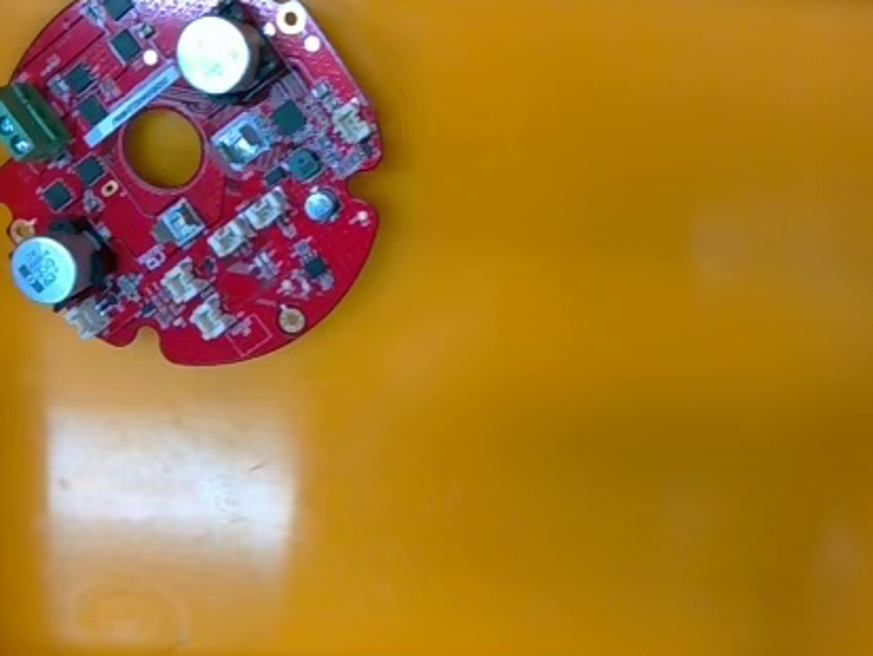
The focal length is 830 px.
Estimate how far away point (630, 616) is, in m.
0.264
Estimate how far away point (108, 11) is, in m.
0.184
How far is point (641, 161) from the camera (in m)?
0.204
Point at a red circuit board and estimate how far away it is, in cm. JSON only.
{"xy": [277, 280], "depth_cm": 20.1}
